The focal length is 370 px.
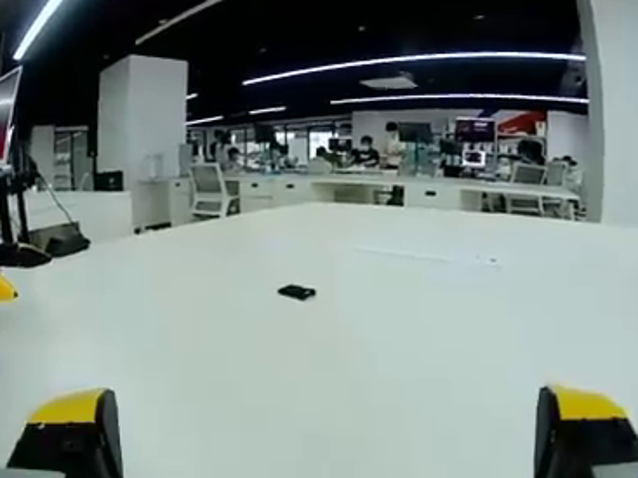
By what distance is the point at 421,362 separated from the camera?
0.262m

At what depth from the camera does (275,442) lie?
0.178m

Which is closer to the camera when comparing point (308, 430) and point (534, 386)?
point (308, 430)

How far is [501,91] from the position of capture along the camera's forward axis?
4.524 m

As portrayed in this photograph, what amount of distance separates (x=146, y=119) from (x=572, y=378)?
5.354 metres

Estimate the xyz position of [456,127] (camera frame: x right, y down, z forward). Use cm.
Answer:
(193.3, -157.8, 476.5)

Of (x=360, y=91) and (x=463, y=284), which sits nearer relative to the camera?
(x=463, y=284)

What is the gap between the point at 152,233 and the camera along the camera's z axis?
809 millimetres

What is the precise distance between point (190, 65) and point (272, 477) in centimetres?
615.6

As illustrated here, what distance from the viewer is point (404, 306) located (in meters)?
0.380

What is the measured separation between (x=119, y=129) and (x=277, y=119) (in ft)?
7.962

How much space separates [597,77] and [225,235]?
3409mm

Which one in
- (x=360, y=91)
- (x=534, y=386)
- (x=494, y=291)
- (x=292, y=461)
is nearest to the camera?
(x=292, y=461)

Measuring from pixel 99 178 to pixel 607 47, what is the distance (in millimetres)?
6176

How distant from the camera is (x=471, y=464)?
0.494 ft

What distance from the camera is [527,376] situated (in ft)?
0.741

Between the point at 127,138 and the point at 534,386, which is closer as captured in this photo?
the point at 534,386

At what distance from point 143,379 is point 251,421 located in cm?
9.3

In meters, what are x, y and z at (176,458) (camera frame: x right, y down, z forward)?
(-0.076, 0.115, 0.158)

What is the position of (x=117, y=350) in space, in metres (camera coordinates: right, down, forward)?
(-0.172, 0.094, 0.269)

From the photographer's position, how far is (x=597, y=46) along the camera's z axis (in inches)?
86.11

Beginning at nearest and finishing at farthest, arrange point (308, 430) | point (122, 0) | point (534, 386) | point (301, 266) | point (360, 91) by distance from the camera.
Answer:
1. point (308, 430)
2. point (534, 386)
3. point (301, 266)
4. point (122, 0)
5. point (360, 91)

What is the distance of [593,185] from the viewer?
2.673m
